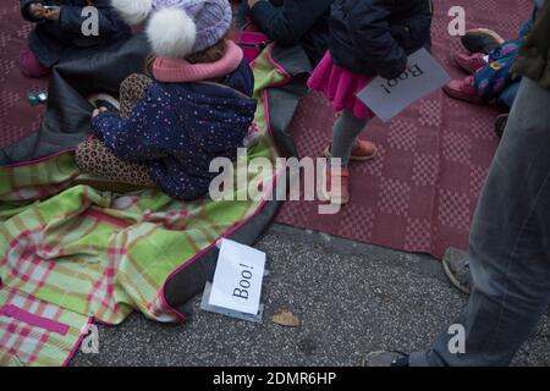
(1) Depth reading at the sneaker at 358,150 (meters)? Use a full sentence.
Solution: The sneaker at 358,150 is at a depth of 2.87 m.
(2) What's the length of the vector from the point at 60,231 to the white paper sign at 405,86 (meters)? Use a full sentence.
Solution: The vector from the point at 60,231 to the white paper sign at 405,86 has a length of 1.17 m.
(3) Range to the dark coat at 183,130 (meters)? Use a full sentence.
Solution: As far as I can tell, the dark coat at 183,130 is 2.50 m from the camera.
(4) What's the distance to the white paper sign at 405,86 from the camera position (meters)? Use a full sentence.
Solution: Looking through the camera, the white paper sign at 405,86 is about 2.45 m away.
(5) Relative to the camera, is the point at 267,160 farther off than the point at 333,336? Write 1 for yes and 0 for no.
Solution: 1
(6) Give me the range from the camera to the pink skirt at 340,87. (in meters) Use a full sentence.
Solution: The pink skirt at 340,87 sits 2.50 m from the camera.
